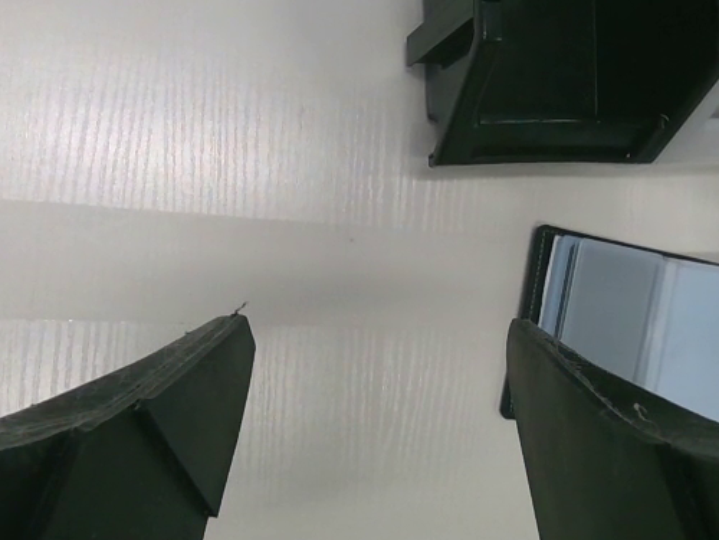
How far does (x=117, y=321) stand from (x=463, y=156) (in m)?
0.164

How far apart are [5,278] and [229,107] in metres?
0.114

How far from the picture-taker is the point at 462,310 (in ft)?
0.933

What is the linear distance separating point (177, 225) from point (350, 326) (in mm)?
90

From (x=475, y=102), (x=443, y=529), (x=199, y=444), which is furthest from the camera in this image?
(x=443, y=529)

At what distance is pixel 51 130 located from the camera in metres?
0.233

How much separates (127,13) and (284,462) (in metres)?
0.208

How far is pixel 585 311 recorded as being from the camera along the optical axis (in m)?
0.290

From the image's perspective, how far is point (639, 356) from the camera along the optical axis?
30.2cm

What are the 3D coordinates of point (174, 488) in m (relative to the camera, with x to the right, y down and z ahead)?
(-0.033, 0.039, 0.102)

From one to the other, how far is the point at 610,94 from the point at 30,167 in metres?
0.273

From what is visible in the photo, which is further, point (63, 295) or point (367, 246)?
point (367, 246)

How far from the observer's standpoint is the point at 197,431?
0.366ft

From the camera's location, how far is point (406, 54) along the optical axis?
0.267m

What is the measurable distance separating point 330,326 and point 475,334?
0.076 m

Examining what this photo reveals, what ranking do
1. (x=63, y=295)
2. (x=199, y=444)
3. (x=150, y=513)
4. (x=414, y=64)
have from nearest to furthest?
1. (x=150, y=513)
2. (x=199, y=444)
3. (x=63, y=295)
4. (x=414, y=64)

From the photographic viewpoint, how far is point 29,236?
234 mm

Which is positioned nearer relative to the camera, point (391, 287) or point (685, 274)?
point (391, 287)

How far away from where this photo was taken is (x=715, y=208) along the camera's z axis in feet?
1.058

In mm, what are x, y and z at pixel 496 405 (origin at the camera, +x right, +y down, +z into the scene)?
(72, 71, 293)

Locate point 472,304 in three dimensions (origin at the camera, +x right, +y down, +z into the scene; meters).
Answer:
(0.058, 0.018, 0.286)

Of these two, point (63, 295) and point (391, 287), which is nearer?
point (63, 295)

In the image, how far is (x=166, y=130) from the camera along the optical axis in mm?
244
